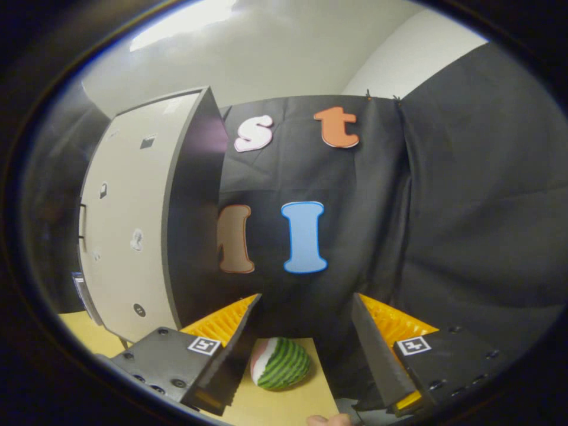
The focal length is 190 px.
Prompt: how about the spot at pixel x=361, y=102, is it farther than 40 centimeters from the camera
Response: yes

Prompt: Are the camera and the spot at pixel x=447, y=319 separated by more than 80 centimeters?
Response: no

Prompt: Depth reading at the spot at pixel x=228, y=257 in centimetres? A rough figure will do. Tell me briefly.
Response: Roughly 79 centimeters from the viewpoint.

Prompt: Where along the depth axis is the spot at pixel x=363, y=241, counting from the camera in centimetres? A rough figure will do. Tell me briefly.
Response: Its depth is about 66 centimeters.

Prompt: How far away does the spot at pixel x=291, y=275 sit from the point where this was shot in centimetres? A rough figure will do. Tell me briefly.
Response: 73 centimeters.

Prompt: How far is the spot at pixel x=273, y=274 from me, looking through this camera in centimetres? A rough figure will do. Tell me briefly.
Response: About 74 centimeters from the camera.

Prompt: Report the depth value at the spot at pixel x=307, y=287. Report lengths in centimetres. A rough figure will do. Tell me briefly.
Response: About 71 centimeters.

